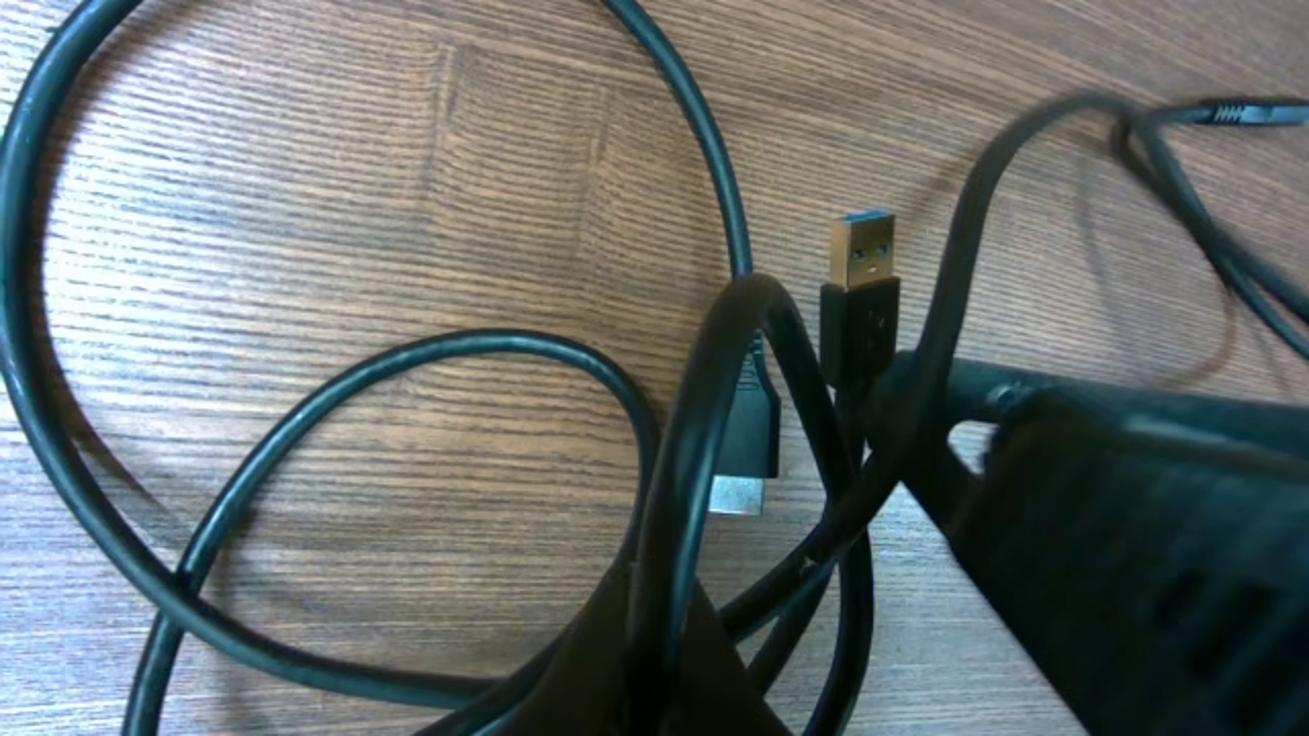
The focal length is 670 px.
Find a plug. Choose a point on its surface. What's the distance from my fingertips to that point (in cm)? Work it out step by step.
Where the fingertips would meet: pixel (649, 604), depth ≈ 9.5 cm
Plug: pixel (862, 295), depth ≈ 11.9 cm
Forward = object depth − fingertip depth = 11.9 − 9.5 = 2.4 cm
Right of the fingertips ≈ 3.8 cm
Down from the fingertips ≈ -4.7 cm
Total distance = √(forward² + right² + down²) = √(2.4² + 3.8² + (-4.7)²) = 6.5 cm
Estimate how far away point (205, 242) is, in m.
0.135
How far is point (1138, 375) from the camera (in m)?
0.232
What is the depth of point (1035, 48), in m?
0.207
